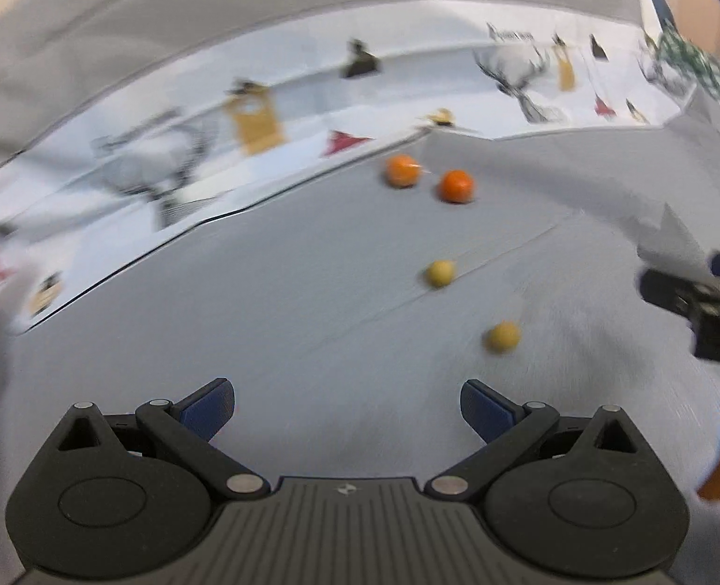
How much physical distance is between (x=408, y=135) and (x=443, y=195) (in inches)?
4.33

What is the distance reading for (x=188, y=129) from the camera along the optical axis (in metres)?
0.399

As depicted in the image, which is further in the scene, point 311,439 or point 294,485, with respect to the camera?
point 311,439

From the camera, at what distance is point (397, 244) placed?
35.6 centimetres

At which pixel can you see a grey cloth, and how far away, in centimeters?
(289, 322), 31.0 centimeters

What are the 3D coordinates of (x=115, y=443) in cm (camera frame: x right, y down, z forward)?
(-5.8, 3.6, 6.2)

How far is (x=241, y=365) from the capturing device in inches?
11.30

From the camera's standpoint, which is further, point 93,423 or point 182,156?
point 182,156

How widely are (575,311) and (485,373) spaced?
120 mm

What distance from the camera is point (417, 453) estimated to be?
0.237m

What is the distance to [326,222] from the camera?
0.379 m

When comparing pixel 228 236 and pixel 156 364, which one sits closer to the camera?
pixel 156 364

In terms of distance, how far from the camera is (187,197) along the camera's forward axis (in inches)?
16.78

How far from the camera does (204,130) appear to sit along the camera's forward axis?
1.352 feet

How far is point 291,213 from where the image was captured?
390 millimetres

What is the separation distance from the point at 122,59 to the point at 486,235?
0.505 metres

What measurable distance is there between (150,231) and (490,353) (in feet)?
1.408

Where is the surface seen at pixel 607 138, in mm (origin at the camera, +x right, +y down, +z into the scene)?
(476, -296, 496)
